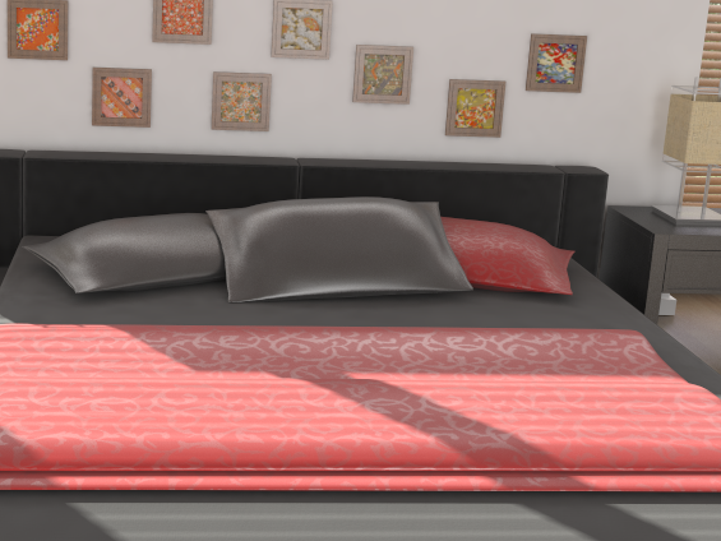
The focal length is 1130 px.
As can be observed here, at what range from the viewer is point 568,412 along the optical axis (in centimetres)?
246

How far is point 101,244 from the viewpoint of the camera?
10.5ft

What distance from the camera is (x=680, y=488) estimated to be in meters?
2.23

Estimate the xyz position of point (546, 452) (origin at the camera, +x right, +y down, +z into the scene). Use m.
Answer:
(0.36, 0.35, 2.27)

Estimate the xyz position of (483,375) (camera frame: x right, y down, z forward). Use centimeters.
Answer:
(28, 24, 269)

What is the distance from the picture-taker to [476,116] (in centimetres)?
403

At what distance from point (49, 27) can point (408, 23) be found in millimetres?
1228

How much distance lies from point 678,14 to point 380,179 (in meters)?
1.22

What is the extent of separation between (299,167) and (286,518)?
197cm

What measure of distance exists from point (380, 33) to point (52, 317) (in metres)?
1.61

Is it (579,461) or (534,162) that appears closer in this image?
(579,461)

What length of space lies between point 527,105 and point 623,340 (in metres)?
1.34

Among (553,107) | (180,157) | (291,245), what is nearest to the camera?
(291,245)

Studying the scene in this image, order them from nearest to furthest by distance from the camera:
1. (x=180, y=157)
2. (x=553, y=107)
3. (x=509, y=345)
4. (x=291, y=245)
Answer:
1. (x=509, y=345)
2. (x=291, y=245)
3. (x=180, y=157)
4. (x=553, y=107)

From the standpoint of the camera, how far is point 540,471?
2245 millimetres

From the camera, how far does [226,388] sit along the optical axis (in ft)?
7.98

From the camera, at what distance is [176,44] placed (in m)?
3.78

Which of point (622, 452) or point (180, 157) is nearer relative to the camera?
point (622, 452)

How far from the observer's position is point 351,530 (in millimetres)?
2007

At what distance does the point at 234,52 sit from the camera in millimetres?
3820

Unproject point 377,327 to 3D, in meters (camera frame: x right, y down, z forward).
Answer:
(0.04, 0.14, 2.93)

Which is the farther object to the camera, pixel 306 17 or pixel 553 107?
pixel 553 107

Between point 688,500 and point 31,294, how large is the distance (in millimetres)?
1794
